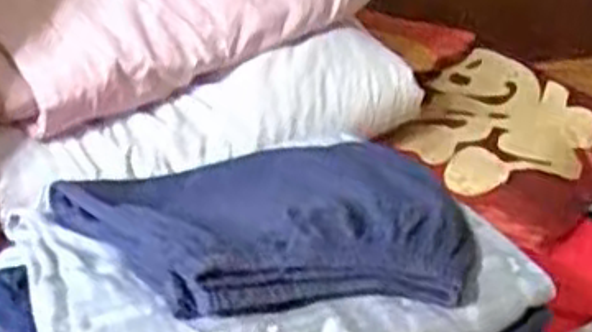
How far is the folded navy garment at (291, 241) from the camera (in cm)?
62.4
